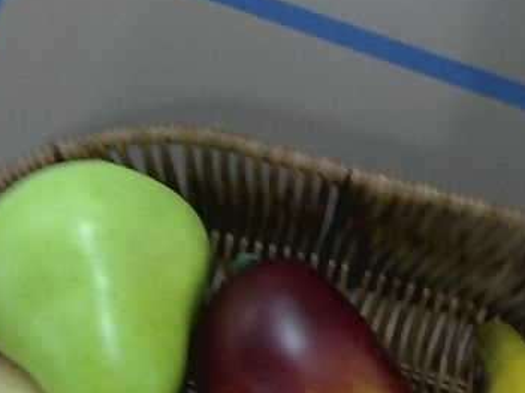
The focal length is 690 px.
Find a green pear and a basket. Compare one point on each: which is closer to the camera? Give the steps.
Green pear: at (129, 248), depth ≈ 21.0 cm
Basket: at (431, 260), depth ≈ 25.4 cm
Depths: 21.0 < 25.4
Closer to the camera: green pear
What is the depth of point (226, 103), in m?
0.285
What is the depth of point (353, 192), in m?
0.238
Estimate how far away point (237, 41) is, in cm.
28.8
